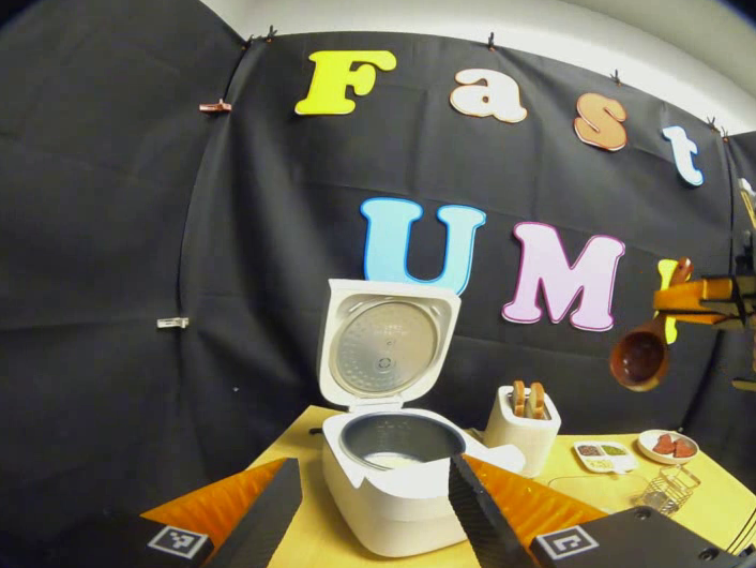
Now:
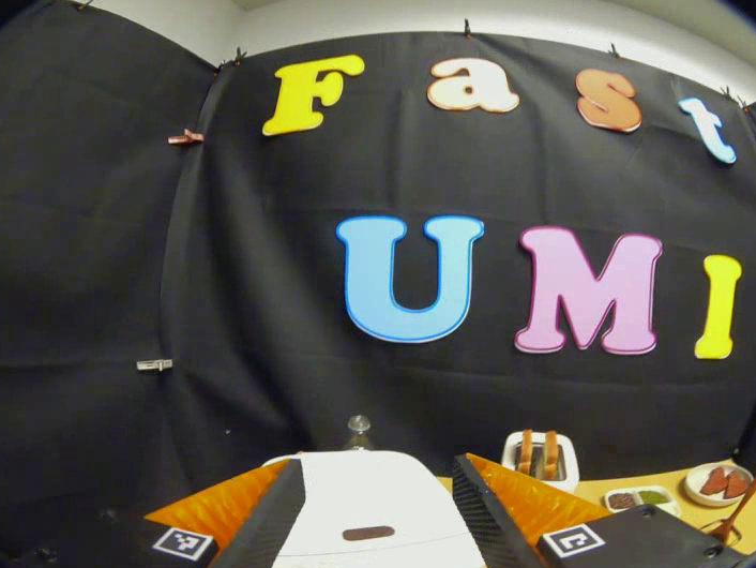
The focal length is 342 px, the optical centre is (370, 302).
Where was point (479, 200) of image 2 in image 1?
[484, 195]
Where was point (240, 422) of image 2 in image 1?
[250, 380]
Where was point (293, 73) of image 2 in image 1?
[328, 59]
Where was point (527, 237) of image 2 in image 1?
[519, 229]
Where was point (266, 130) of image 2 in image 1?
[298, 109]
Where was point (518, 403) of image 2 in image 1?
[501, 364]
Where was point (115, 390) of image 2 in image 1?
[134, 347]
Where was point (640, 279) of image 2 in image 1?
[605, 271]
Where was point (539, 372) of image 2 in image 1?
[518, 339]
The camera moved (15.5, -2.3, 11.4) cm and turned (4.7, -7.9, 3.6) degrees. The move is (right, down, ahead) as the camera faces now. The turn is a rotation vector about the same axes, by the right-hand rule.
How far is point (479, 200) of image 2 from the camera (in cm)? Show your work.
Match in image 1: (484, 195)
Lens distortion: too large to triangulate
Depth ≈ 68.7 cm
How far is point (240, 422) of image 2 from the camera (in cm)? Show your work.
Match in image 1: (250, 380)
Lens distortion: too large to triangulate
Depth ≈ 83.4 cm
